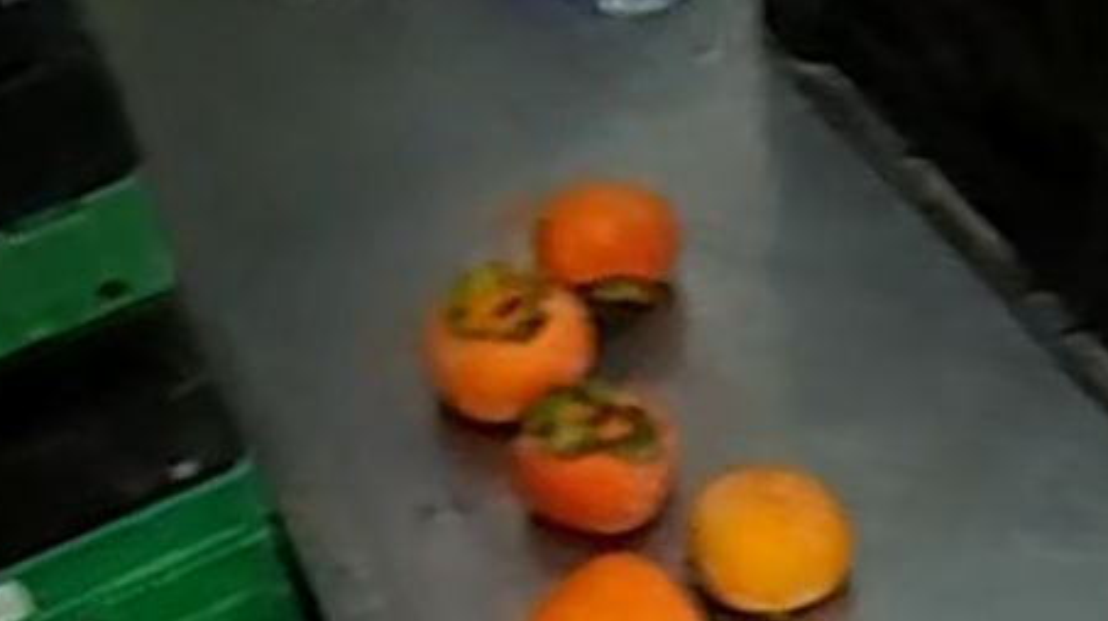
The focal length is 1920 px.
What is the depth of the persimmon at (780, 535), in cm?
58.5
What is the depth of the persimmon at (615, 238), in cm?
64.7
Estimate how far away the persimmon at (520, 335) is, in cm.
62.8
